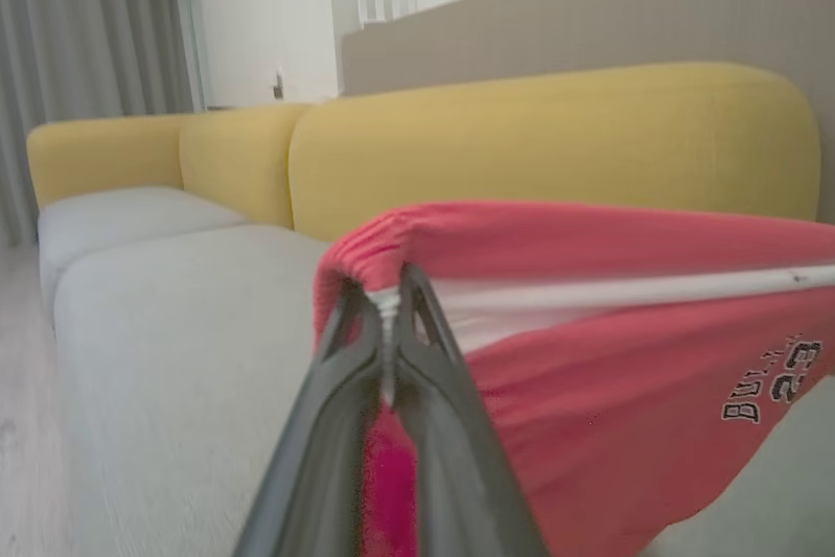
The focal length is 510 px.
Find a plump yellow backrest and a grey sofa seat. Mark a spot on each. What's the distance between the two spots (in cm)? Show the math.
Plump yellow backrest: pixel (665, 136), depth ≈ 57.8 cm
Grey sofa seat: pixel (182, 308), depth ≈ 75.1 cm
Offset across the image ≈ 65.5 cm
Depth offset = 75.1 - 57.8 = 17.3 cm
Distance = √(offset across the image² + depth offset²) = √(65.5² + 17.3²) = 67.7 cm
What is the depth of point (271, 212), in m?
1.520
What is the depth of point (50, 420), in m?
1.113
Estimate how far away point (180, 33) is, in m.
3.114
